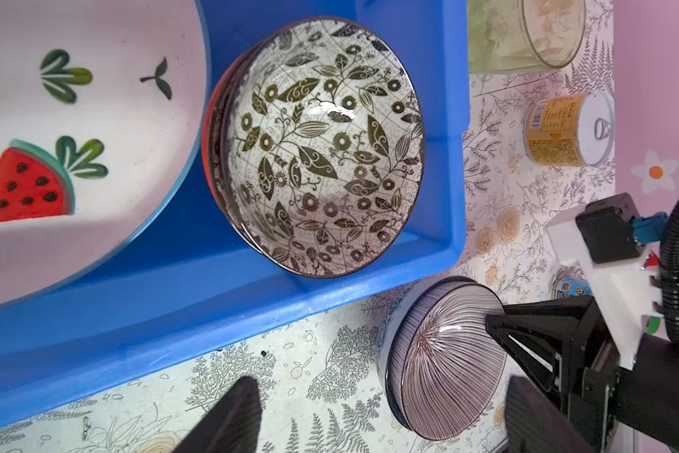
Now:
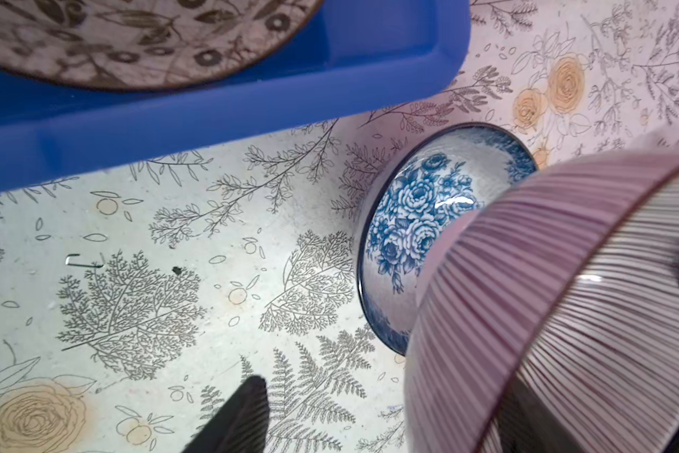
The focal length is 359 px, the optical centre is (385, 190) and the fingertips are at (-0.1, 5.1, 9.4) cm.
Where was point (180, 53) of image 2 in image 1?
[343, 252]
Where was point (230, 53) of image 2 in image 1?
[365, 252]
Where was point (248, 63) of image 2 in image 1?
[374, 259]
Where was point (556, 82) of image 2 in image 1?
[502, 223]
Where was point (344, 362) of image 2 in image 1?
[357, 425]
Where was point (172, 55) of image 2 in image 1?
[341, 253]
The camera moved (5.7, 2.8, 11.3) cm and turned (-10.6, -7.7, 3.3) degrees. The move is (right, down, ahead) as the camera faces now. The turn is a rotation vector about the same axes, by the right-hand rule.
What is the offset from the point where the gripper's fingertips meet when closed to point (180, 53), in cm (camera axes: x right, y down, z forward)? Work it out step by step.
Match in image 1: (343, 252)
Lens distortion: small
Corrected for the turn = (343, 252) rotated by (10.6, 7.7, -3.3) degrees = (393, 186)
Parallax in x = 393 − 180 = 213 px
Pixels from centre = 393 − 385 = 8 px
Depth = (focal length × move right − pixels from centre × move ahead) ÷ parallax = (359 × 5.7 − 8 × 11.3) ÷ 213 = (2046.3 − 90.4) ÷ 213 = 1955.9 ÷ 213 = 9.2 cm
Right of the camera ≈ -5.2 cm
Down from the camera ≈ -3.3 cm
Offset = (right, down, depth) − fingertips = (-5.2, -3.3, 9.2) − (-0.1, 5.1, 9.4) = (-5.1, -8.4, -0.2) cm
Between the fingers? no
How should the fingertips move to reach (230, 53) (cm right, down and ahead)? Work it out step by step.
Match in image 1: (365, 252)
Lens distortion: small
Corrected for the turn = (365, 252) rotated by (10.6, 7.7, -3.3) degrees = (415, 185)
Parallax in x = 415 − 230 = 185 px
Pixels from centre = 415 − 385 = 30 px
Depth = (focal length × move right − pixels from centre × move ahead) ÷ parallax = (359 × 5.7 − 30 × 11.3) ÷ 185 = (2046.3 − 339) ÷ 185 = 1707.3 ÷ 185 = 9.2 cm
Right of the camera ≈ -4.0 cm
Down from the camera ≈ -3.3 cm
Offset = (right, down, depth) − fingertips = (-4.0, -3.3, 9.2) − (-0.1, 5.1, 9.4) = (-3.9, -8.4, -0.2) cm
Between the fingers? no
